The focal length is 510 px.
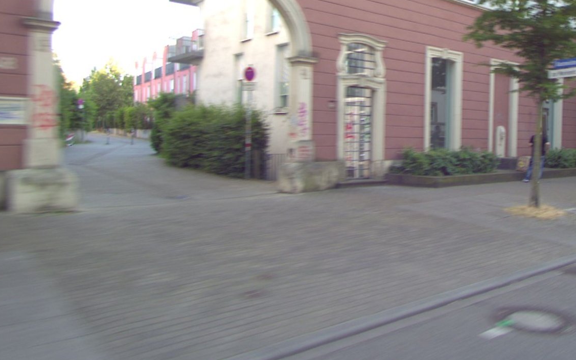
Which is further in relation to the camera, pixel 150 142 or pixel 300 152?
pixel 150 142

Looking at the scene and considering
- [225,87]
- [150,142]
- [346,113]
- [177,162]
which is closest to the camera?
[346,113]

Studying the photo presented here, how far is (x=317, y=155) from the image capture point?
12.3 m

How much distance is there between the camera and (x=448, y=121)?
50.7 ft

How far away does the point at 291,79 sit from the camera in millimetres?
12104

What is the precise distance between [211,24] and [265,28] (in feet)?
14.9

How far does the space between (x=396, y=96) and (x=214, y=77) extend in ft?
33.2

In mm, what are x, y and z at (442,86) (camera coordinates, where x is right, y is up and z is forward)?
(5686, 3280, 17922)

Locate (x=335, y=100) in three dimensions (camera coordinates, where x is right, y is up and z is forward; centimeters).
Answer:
(118, 190, 1250)

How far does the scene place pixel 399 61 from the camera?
13615mm

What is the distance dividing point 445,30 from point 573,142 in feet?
29.2

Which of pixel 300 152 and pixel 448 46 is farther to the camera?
pixel 448 46

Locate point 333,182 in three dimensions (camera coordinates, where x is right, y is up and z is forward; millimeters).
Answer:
(1162, -61, 12590)

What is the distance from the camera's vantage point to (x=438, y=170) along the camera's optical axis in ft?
43.3

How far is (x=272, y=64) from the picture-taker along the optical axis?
1770 cm

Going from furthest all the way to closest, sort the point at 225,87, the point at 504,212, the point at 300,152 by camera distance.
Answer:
the point at 225,87 > the point at 300,152 > the point at 504,212

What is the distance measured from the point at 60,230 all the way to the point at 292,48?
6.58 meters

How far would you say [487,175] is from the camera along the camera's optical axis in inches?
551

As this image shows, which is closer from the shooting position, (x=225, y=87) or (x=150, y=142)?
(x=225, y=87)

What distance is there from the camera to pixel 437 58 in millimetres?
17678

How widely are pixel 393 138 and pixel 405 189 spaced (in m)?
2.06

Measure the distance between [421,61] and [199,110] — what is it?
8.16 m

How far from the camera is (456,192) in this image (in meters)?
11.8
